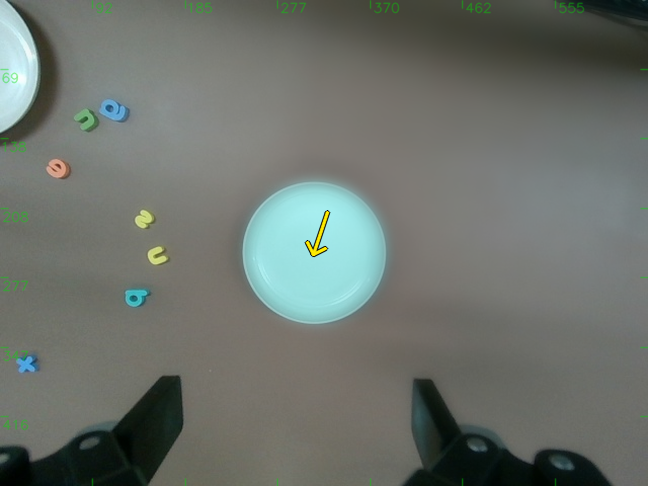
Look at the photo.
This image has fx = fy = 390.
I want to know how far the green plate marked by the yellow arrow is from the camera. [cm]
56.3 cm

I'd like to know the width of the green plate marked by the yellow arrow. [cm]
19.9 cm

